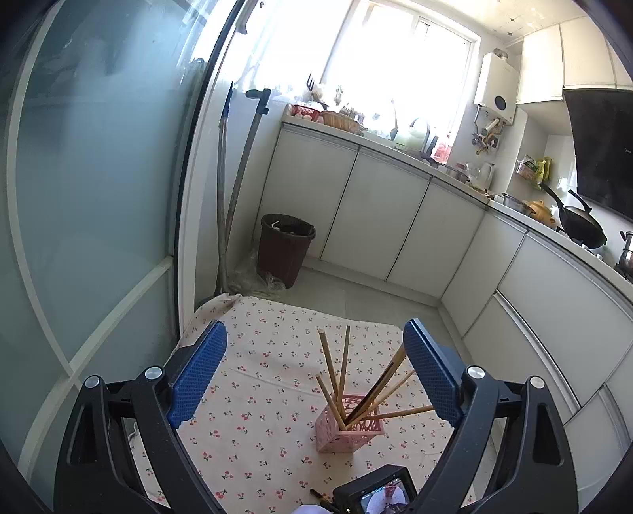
What distance separates the dark bin @ (287, 236) from the camera? I need it in inches. Number only.
Answer: 39.7
i need the depth for the pink basket @ (332, 439)
I need it in inches. Number only.
Answer: 11.2
how wide would u say the dark bin @ (287, 236) is
I need it in inches. Number only.
Answer: 8.4
I'd like to know the distance between the dark bin @ (287, 236) and the pink basket @ (332, 439). I need it in inches. Number only.
Answer: 32.3
